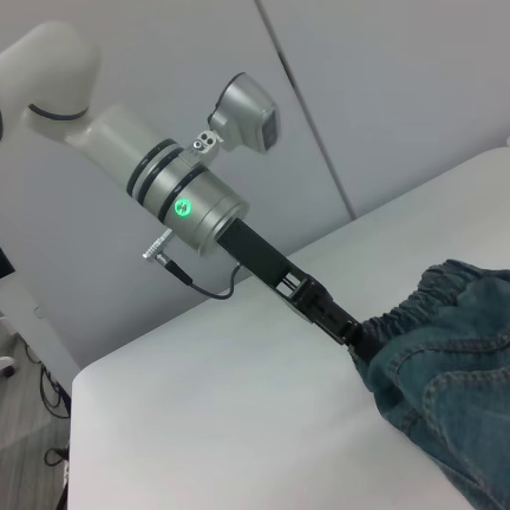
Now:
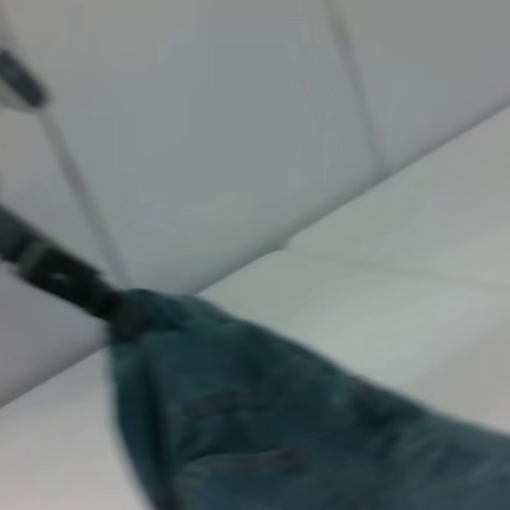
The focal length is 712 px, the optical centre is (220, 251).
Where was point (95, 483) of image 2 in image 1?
[296, 374]
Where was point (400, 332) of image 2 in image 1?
out of view
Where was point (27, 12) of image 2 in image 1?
out of view
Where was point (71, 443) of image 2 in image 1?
[271, 337]
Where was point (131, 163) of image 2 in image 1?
[326, 70]
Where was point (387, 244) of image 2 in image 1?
out of view
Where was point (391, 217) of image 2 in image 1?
out of view
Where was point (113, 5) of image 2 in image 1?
out of view
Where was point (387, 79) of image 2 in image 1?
out of view
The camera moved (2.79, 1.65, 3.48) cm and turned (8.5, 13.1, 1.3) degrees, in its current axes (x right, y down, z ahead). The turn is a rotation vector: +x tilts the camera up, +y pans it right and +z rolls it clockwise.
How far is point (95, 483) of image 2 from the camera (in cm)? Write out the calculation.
Same point in image 1: (296, 374)
Lens distortion: small
With the camera's turn undone = (296, 374) rotated by (-8.5, -13.1, -1.3) degrees = (136, 487)
Disparity in x = 136 − 95 = 41 px
Pixels from centre = 136 − 220 = -84 px
Depth = (focal length × move right − pixels from centre × move ahead) ÷ disparity = (712 × 2.79 − (-84) × 3.48) ÷ 41 = (1986.48 − (-292.32)) ÷ 41 = 2278.8 ÷ 41 = 55.6 cm
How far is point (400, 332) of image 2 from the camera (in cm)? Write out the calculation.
Same point in image 1: out of view, so can't triangulate
Depth ≈ 58.0 cm
